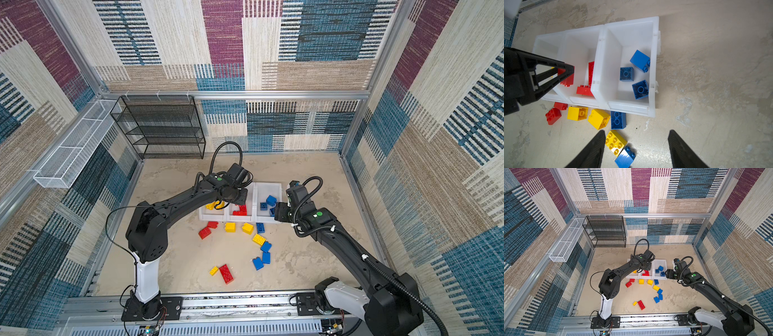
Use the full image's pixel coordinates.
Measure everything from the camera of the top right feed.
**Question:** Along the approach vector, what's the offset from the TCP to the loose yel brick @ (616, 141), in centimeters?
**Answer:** 8.0 centimeters more.

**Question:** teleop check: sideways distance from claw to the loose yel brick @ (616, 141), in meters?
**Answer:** Just about 0.050 meters left.

